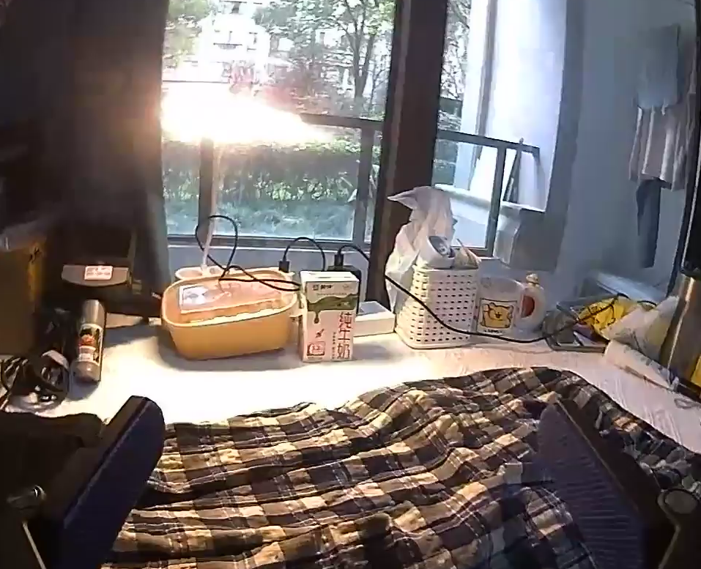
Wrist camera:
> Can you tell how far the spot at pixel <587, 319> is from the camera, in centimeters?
Approximately 65.0 centimeters.
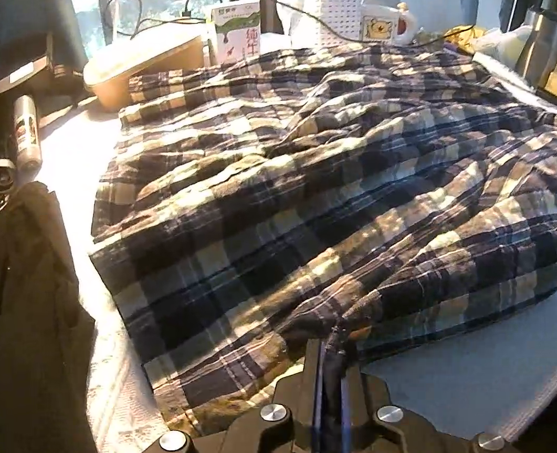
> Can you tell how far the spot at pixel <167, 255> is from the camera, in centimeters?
Approximately 14.9 centimeters.
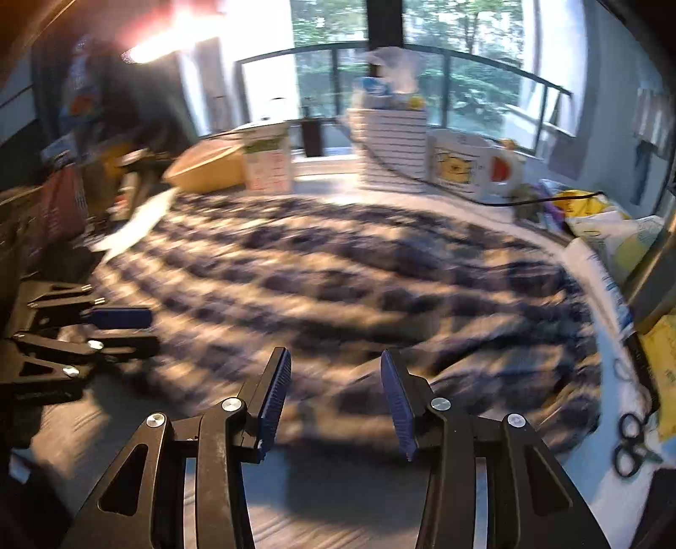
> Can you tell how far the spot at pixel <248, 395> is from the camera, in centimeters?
Approximately 8.1 centimeters.
